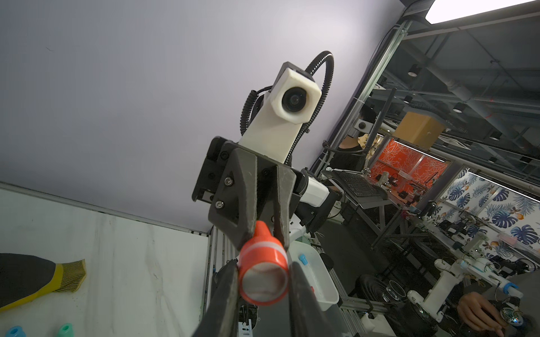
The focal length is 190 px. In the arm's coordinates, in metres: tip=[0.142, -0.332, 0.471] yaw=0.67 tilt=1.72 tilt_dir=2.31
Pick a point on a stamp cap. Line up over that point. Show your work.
Stamp cap: at (264, 262)
Going straight down, the gripper lands at: (265, 273)
Offset right in the image ≈ -0.006 m
Offset up in the image ≈ -0.008 m (measured parallel to the ground, though from here the point appears above the landing spot)
Image right, in the arm's axes = (cos(yaw), sin(yaw)) = (cos(0.67), sin(0.67)) = (0.784, 0.621)
Image up, in the arm's axes = (-sin(yaw), cos(yaw)) = (-0.621, 0.784)
Move = offset right × image right + offset up × image up = -0.006 × (0.784, 0.621) + (-0.008) × (-0.621, 0.784) = (0.000, -0.010) m
Goal = tip + move = (0.142, -0.332) + (0.000, -0.010) = (0.142, -0.342) m
Distance to move = √(0.000² + (-0.010)²) = 0.010 m
Lined up before the move (within 0.02 m)? 0.010 < 0.02, so yes
